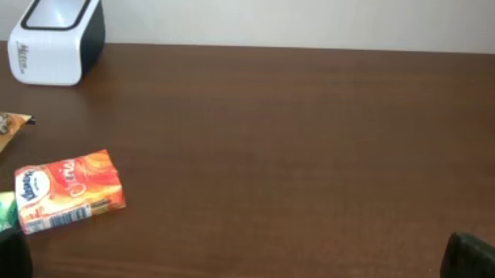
Is the orange packet at [68, 190] beyond where the jaws end up after a 33 centimeters advance along their pointing direction? Yes or no? -> no
How far left/right must the TCP travel to sit in line with the orange packet at [68, 190] in centimeters? -> left 12.7 centimeters
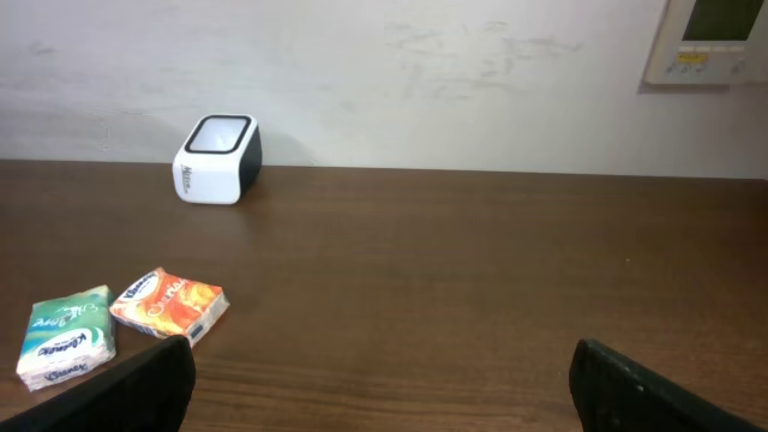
Is the orange packet at [169, 305] beyond where the jaws end up after a 10 centimeters advance along their pointing direction? Yes or no? -> yes
How far left/right must the TCP travel to sit in line with the orange packet at [169, 305] in centimeters? -> left 17.0 centimeters
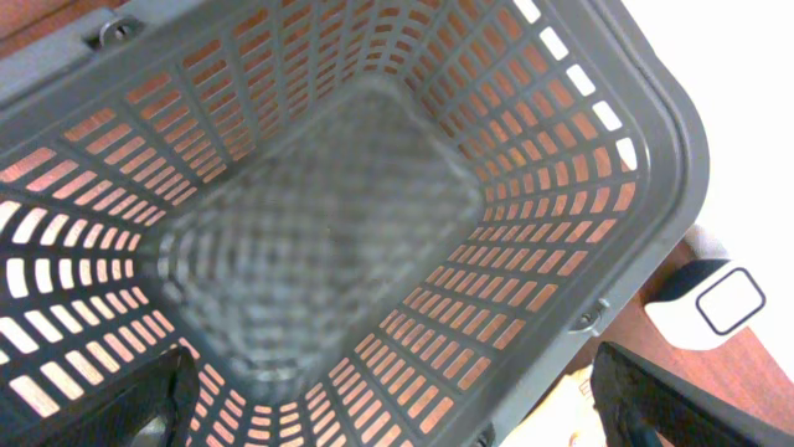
Is the basket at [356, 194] beyond where the jaws end up after a 20 centimeters advance along their pointing direction? Yes or no? -> yes
How far left/right must the TCP travel to sit in line with the basket in centimeters? -> left 4.9 centimeters
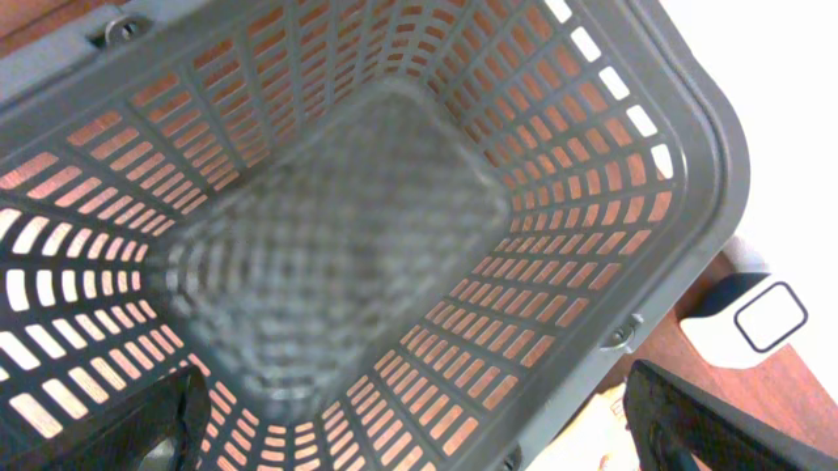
Is the basket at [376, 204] beyond where the jaws end up after a 70 centimeters advance along their pointing direction? Yes or no? -> no
How far left/right must the TCP travel to sit in line with the basket in centimeters? -> left 4.9 centimeters
